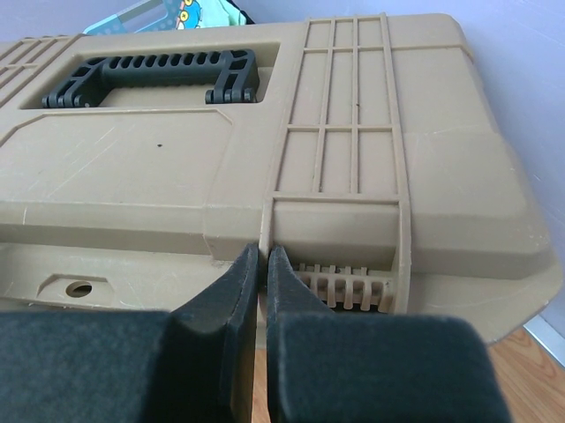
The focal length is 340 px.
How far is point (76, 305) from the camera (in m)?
0.165
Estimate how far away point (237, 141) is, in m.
0.180
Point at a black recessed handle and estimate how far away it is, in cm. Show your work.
Location: (230, 70)
Endpoints: (62, 82), (258, 75)
Apparent size = √((258 - 62)² + (82 - 75)²) = 196 px
Physical size ≈ 14.6 cm
Distance from the camera = focal length × physical size / apparent size = 340 × 14.6 / 196 = 25.3 cm
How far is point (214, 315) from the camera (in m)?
0.076
